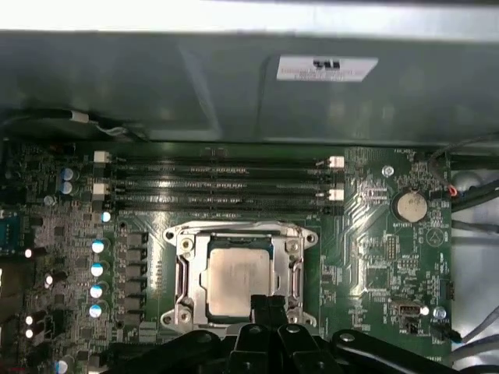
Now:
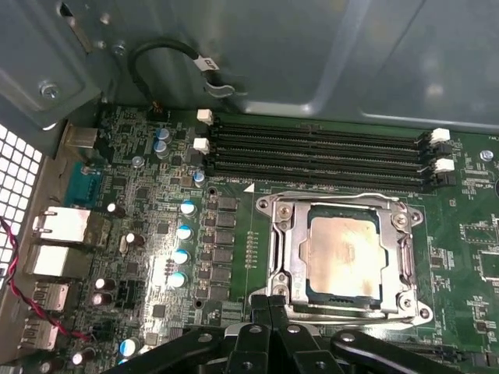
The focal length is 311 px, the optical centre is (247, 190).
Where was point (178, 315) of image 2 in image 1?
[103, 335]
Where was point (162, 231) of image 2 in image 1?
[81, 266]
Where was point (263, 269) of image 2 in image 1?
[171, 294]
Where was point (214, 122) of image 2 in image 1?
[113, 162]
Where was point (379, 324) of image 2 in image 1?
hidden
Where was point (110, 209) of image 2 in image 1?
[28, 255]
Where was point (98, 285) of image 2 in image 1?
[28, 322]
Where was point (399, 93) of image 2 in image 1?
[289, 129]
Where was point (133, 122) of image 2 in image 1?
[40, 158]
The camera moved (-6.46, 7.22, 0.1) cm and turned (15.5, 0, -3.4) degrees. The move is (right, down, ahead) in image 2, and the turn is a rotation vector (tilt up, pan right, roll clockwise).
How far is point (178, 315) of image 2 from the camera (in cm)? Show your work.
In image 1: (103, 335)
Lens distortion: small
Without the rotation = (103, 335) rotated by (-15.5, 0, 3.4) degrees = (63, 444)
Parallax in y = 444 - 315 = 129 px
Pixels from centre = 444 - 190 = 254 px
Depth = (focal length * move down - pixels from centre * move ahead) / parallax = (311 * 7.22 - 254 * 0.1) / 129 = (2245.42 - 25.4) / 129 = 2220.02 / 129 = 17.2 cm
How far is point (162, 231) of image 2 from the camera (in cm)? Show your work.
In image 1: (81, 266)
Lens distortion: small
Without the rotation = (81, 266) rotated by (-15.5, 0, 3.4) degrees = (56, 352)
Parallax in y = 352 - 231 = 121 px
Pixels from centre = 352 - 190 = 162 px
Depth = (focal length * move down - pixels from centre * move ahead) / parallax = (311 * 7.22 - 162 * 0.1) / 121 = (2245.42 - 16.2) / 121 = 2229.22 / 121 = 18.4 cm
